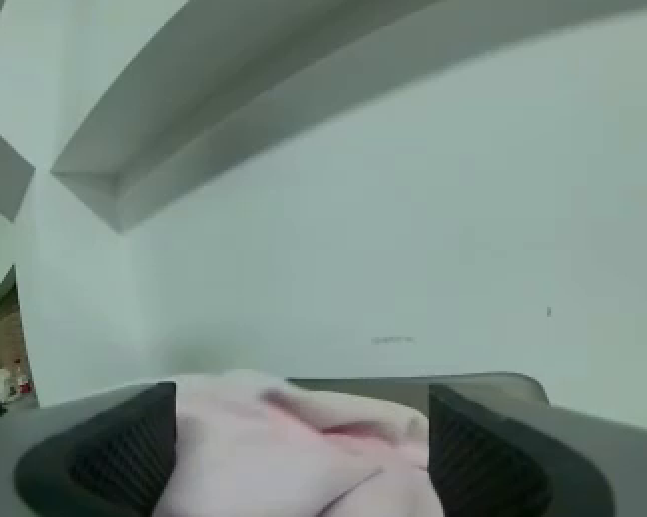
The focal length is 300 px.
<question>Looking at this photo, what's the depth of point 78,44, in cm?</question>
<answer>41.0 cm</answer>
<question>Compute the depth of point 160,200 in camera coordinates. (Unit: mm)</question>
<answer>531 mm</answer>
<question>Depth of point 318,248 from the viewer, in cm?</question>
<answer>38.0 cm</answer>
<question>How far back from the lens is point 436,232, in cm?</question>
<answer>31.5 cm</answer>
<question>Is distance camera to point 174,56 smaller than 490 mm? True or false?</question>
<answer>true</answer>
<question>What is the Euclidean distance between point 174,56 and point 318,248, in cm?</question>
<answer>33.2 cm</answer>
